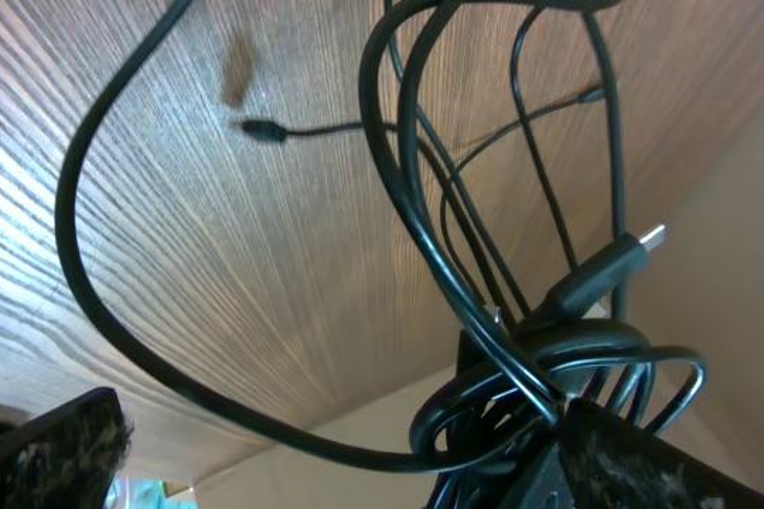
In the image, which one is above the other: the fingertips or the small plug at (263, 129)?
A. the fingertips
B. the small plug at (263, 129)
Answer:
B
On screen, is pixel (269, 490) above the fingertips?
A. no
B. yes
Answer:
A
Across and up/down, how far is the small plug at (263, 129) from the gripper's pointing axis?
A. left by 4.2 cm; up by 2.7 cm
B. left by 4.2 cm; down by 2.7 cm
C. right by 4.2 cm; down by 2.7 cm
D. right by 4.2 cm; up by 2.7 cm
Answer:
A
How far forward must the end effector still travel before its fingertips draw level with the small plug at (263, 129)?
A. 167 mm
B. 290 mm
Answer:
A
